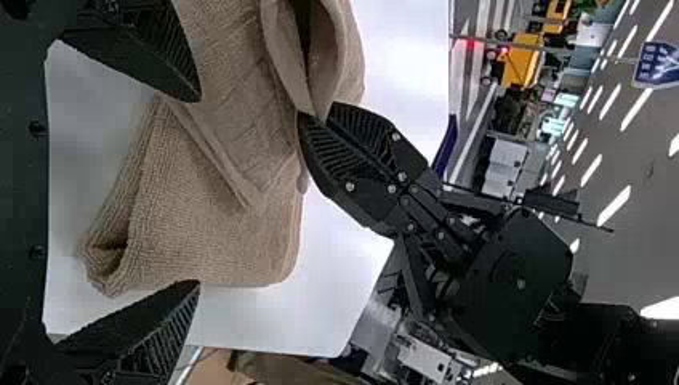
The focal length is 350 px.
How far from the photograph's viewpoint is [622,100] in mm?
6271

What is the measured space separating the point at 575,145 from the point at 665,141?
2.966 metres

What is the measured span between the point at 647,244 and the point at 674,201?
601 mm

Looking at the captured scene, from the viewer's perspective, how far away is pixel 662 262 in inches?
150.09

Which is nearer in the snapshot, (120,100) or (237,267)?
(120,100)

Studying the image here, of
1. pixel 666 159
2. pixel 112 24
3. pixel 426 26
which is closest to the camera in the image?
pixel 112 24

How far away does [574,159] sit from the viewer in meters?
7.402

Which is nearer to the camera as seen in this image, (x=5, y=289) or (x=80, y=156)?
(x=5, y=289)

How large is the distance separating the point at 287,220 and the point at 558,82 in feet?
28.798

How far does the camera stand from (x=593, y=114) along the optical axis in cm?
705.9

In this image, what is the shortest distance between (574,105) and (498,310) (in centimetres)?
874.1

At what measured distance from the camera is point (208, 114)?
0.687 ft

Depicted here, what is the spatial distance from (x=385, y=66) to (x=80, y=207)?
1.201ft

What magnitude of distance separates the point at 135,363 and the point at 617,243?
6295 millimetres

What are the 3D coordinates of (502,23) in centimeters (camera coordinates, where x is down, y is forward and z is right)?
(-258.9, 531.1, 250.6)

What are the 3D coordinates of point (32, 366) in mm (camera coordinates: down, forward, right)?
(42, 82, -73)

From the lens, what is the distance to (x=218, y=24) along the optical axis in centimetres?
20.0

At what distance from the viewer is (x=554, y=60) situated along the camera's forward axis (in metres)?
7.220

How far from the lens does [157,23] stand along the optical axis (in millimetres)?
137

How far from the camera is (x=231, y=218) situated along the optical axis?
0.256 m

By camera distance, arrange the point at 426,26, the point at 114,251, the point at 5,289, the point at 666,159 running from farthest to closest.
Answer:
1. the point at 666,159
2. the point at 426,26
3. the point at 114,251
4. the point at 5,289

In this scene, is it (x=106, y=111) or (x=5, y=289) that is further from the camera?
(x=106, y=111)

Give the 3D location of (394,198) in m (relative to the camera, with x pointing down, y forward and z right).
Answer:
(0.004, 0.216, 0.034)
